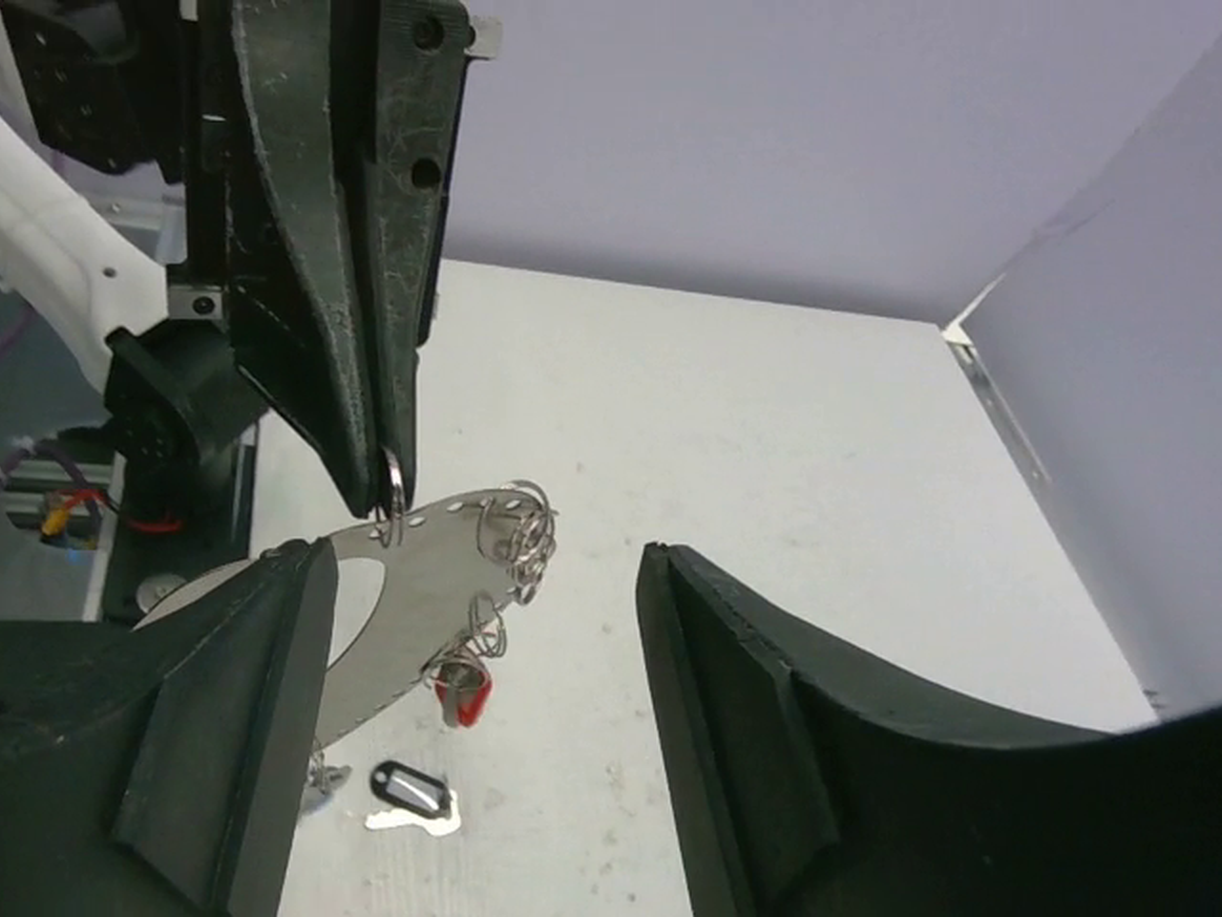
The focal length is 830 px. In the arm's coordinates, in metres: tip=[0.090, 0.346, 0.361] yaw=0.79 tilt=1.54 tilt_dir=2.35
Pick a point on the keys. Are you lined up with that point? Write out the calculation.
Keys: at (411, 789)
Where the gripper would land, going straight down: (317, 914)
Gap right in the image ≈ 0.044 m
Gap up in the image ≈ 0.065 m
Image right, in the arm's axes = (cos(yaw), sin(yaw)) = (cos(0.79), sin(0.79)) = (0.704, 0.710)
Image up, in the arm's axes = (-sin(yaw), cos(yaw)) = (-0.710, 0.704)
Move = gap right * image right + gap up * image up = 0.044 * (0.704, 0.710) + 0.065 * (-0.710, 0.704) = (-0.015, 0.077) m
New position = tip + move = (0.090, 0.346) + (-0.015, 0.077) = (0.075, 0.423) m
Length of the move = sqrt((-0.015)^2 + 0.077^2) = 0.078 m
Lined up (within 0.02 m)? 0.078 >= 0.02, so no
